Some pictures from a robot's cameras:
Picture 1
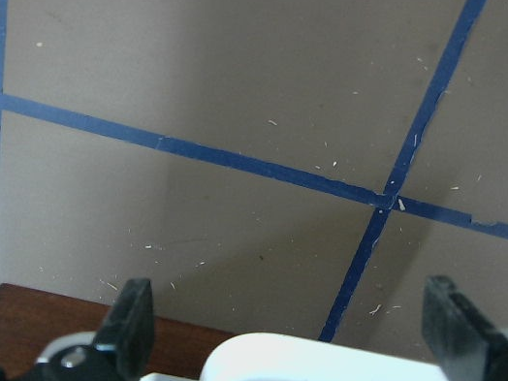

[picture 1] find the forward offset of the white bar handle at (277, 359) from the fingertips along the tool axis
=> 0.011 meters.
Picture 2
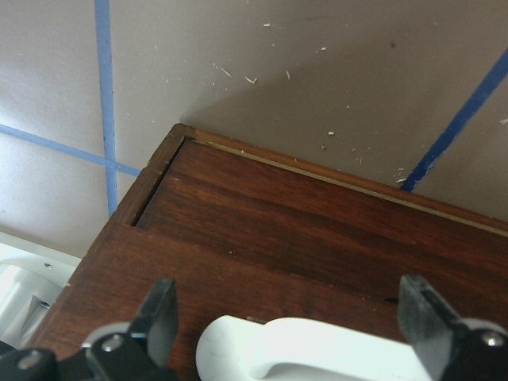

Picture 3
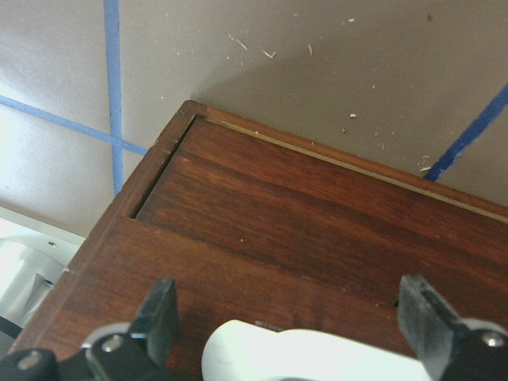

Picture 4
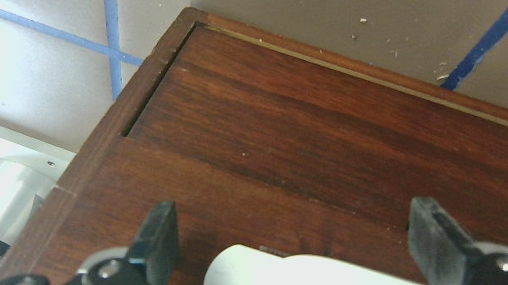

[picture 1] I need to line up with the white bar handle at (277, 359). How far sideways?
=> 0.003 meters left.
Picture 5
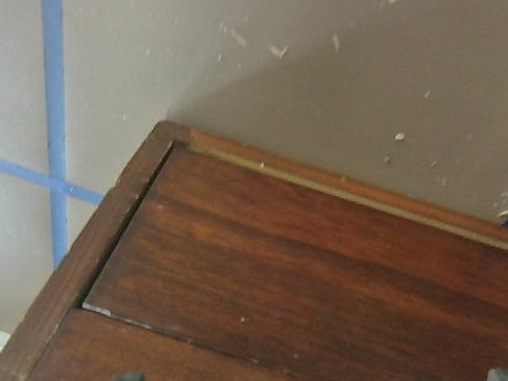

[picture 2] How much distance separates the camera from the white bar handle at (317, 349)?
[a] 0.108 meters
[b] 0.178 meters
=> b
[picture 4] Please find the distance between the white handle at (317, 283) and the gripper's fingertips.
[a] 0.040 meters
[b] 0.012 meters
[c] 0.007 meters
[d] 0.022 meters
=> a
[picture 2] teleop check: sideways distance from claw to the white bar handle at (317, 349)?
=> 0.016 meters right.
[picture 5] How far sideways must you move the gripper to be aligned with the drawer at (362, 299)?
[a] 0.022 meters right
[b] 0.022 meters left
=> a
